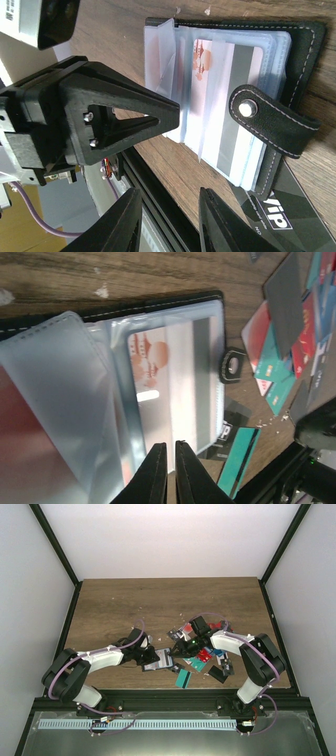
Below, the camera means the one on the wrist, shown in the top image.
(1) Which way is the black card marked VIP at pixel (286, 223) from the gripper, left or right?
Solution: right
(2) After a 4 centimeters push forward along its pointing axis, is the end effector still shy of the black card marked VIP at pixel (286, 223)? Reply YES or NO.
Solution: NO
